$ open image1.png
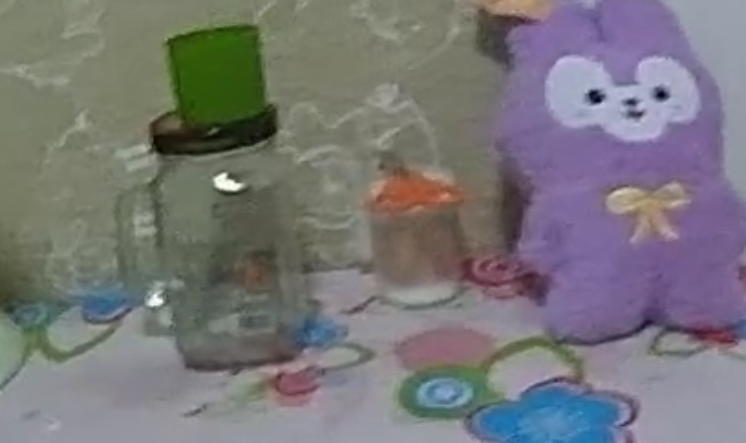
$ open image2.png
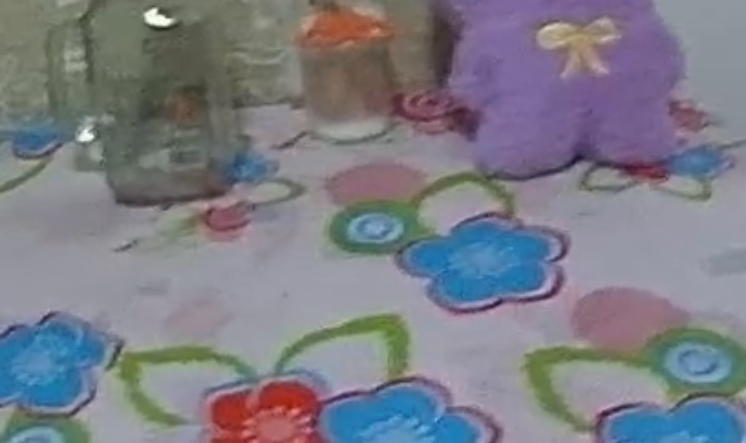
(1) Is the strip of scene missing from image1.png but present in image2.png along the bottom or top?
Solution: bottom
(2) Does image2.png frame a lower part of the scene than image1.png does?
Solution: yes
